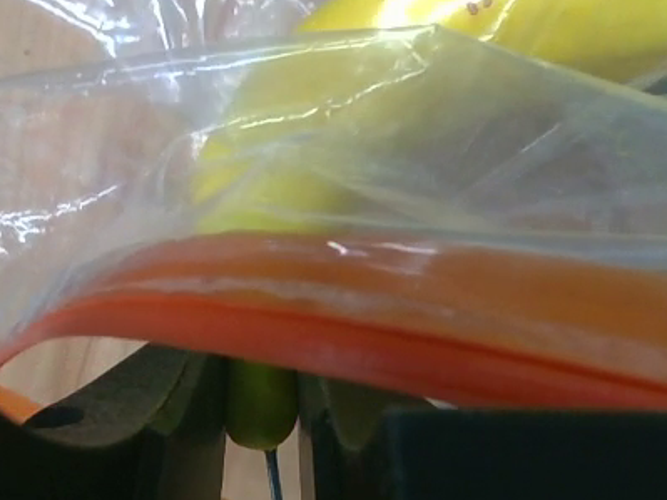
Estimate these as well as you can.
[request] Camera distance of the point at column 363, row 350 (cm)?
[reply] 9.3
[request] Camera distance of the point at column 298, row 318 (cm)?
[reply] 9.8
[request] Camera distance of the point at column 393, row 341 (cm)?
[reply] 9.3
[request] Camera distance of the point at column 49, row 137 (cm)?
[reply] 19.5
[request] Camera distance of the point at column 365, row 375 (cm)?
[reply] 9.0
[request] Camera distance of the point at column 134, row 331 (cm)?
[reply] 10.6
